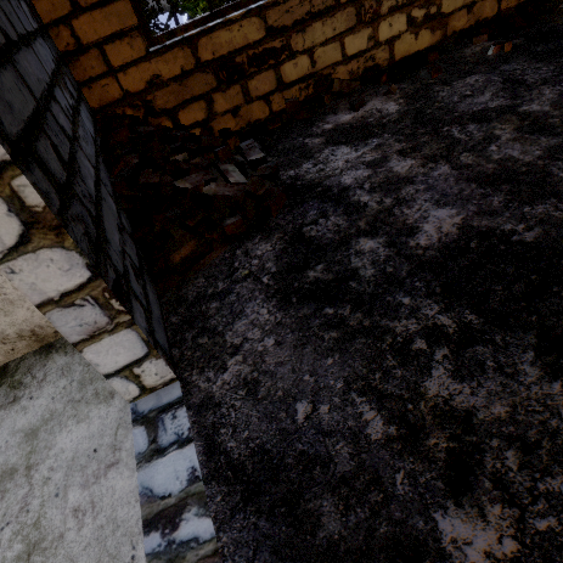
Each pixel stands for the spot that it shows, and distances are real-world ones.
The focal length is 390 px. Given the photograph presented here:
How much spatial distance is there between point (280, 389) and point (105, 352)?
883mm

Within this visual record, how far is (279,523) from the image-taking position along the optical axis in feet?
4.75

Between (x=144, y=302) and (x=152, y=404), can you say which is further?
(x=144, y=302)

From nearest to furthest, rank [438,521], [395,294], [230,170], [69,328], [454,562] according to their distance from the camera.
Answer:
1. [454,562]
2. [438,521]
3. [69,328]
4. [395,294]
5. [230,170]

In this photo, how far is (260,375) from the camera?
201cm

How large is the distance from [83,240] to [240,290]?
1.13 m

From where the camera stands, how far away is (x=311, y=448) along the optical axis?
1648 millimetres

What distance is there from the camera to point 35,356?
263cm

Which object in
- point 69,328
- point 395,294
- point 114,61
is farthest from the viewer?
point 114,61

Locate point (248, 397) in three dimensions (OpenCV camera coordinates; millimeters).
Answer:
(-170, 594, 1927)

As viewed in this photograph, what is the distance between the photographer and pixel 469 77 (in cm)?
417

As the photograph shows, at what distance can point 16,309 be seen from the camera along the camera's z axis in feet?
8.18

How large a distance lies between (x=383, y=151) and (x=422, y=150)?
0.32 meters

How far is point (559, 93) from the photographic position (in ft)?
11.2

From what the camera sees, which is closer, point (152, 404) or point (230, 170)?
point (152, 404)

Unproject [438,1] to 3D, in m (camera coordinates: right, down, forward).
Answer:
(1.82, -3.24, 4.96)

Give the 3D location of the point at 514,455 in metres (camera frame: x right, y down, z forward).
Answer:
(0.87, 0.65, 1.45)

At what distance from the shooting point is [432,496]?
140cm

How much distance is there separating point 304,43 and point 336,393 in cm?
423

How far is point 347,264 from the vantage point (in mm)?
2503

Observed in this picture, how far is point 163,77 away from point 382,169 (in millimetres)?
2604

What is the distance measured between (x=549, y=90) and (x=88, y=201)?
3.73 meters

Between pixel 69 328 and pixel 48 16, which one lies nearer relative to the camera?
pixel 69 328
